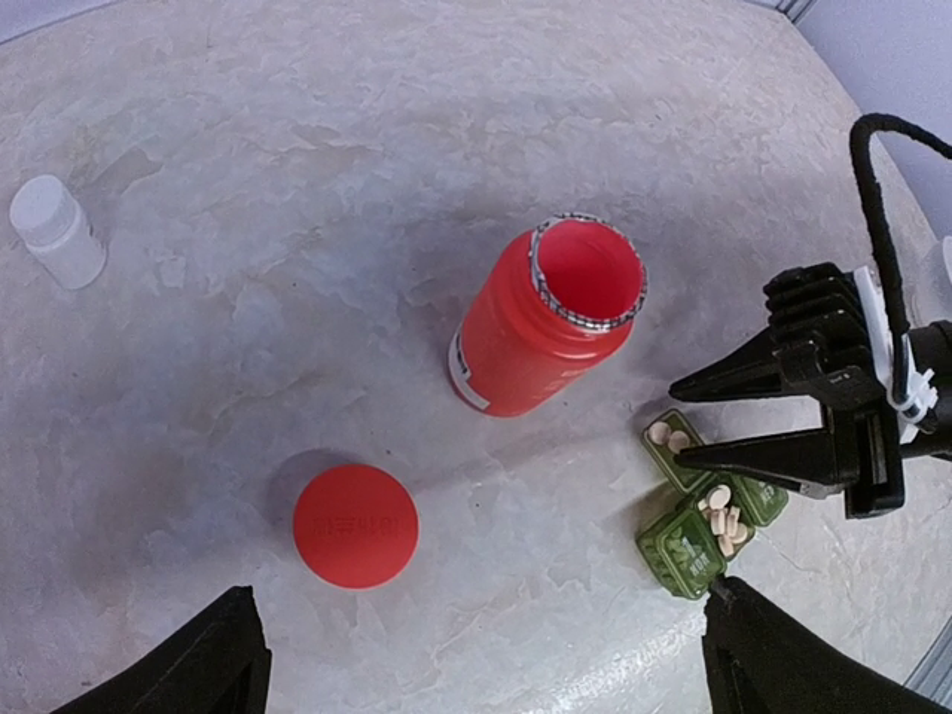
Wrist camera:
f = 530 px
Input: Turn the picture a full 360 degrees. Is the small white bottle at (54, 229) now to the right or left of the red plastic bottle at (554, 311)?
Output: Left
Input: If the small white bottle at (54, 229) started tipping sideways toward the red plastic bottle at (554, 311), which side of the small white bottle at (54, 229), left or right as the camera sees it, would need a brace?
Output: Right
